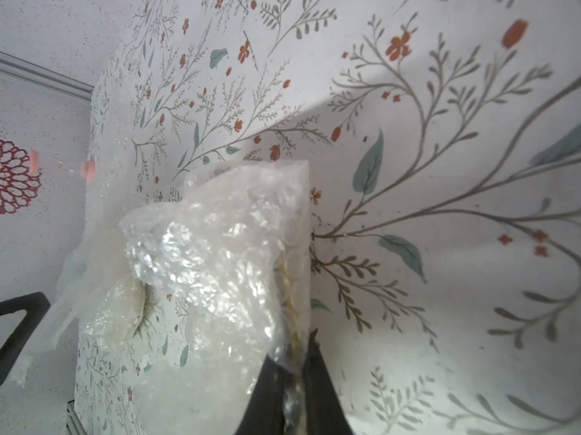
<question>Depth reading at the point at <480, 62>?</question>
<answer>10.7 cm</answer>
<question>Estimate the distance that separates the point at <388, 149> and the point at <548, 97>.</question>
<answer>6.1 cm</answer>
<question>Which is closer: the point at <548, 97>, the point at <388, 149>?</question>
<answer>The point at <548, 97></answer>
